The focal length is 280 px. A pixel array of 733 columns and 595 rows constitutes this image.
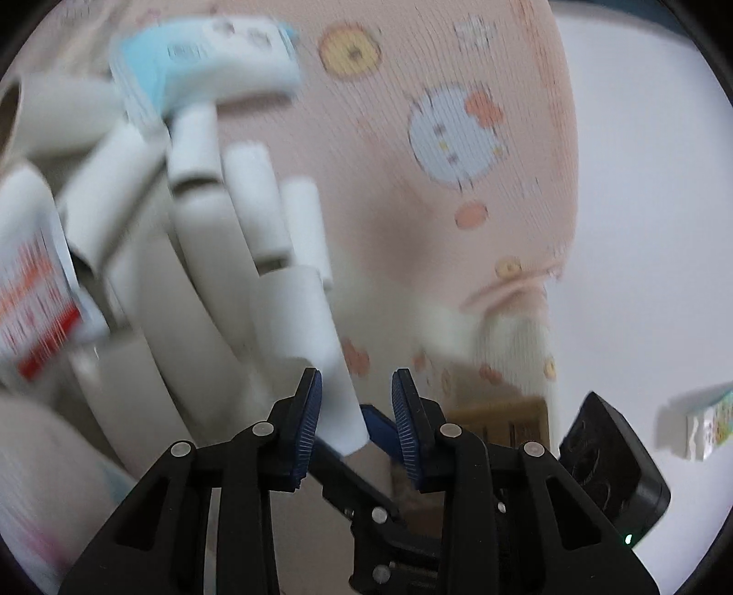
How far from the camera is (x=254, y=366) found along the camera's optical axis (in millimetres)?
162

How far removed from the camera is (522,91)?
0.24 meters

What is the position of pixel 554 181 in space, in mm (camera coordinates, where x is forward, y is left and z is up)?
(385, -344, 222)

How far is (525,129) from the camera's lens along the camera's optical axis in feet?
0.98

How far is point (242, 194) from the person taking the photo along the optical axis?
0.574ft

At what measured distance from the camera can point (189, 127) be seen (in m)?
0.13

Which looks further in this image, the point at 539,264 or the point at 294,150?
the point at 539,264

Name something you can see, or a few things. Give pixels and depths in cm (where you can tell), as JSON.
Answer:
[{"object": "brown cardboard box", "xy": [500, 417], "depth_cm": 26.0}, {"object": "red-and-white pouch", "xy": [37, 302]}, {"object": "small colourful box", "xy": [706, 426]}, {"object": "tube", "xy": [307, 330]}]

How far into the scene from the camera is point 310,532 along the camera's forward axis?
0.18m

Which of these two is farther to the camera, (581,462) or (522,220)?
(522,220)

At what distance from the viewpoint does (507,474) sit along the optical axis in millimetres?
64

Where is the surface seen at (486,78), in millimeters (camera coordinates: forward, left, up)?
(231, -147, 271)

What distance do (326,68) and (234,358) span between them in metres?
0.26

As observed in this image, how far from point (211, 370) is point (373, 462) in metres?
0.23

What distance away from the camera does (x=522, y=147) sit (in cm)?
32.5

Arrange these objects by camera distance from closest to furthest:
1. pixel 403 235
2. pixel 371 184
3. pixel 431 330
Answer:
1. pixel 371 184
2. pixel 403 235
3. pixel 431 330

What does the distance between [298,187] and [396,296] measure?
0.838 feet

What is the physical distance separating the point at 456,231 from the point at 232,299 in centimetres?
41.0
